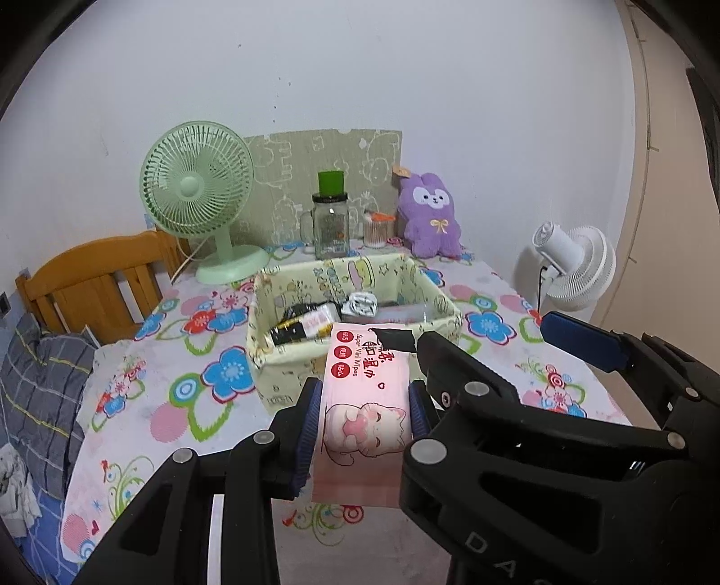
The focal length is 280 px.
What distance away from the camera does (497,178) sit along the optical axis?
65.7 centimetres

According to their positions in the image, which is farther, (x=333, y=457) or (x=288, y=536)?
(x=288, y=536)

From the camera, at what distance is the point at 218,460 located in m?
0.07

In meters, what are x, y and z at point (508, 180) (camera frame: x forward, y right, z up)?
(0.663, 0.427, 0.393)

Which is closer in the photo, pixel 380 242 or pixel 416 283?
pixel 416 283

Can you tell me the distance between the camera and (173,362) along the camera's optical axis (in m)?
0.32

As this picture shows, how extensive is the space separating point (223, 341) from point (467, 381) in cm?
36.2

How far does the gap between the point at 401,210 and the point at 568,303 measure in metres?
0.55

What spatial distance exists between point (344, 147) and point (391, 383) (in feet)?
2.02

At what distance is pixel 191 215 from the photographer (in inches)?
15.01

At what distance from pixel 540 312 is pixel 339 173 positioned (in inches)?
28.22

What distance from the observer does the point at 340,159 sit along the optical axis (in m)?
0.58

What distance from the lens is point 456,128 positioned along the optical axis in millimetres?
565

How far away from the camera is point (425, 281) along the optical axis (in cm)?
30.3

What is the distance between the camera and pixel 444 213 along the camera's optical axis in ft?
1.88

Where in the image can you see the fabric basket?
[270, 310]

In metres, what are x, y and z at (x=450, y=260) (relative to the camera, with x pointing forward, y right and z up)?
(0.583, 0.194, 0.119)

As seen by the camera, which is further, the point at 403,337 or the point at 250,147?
the point at 250,147
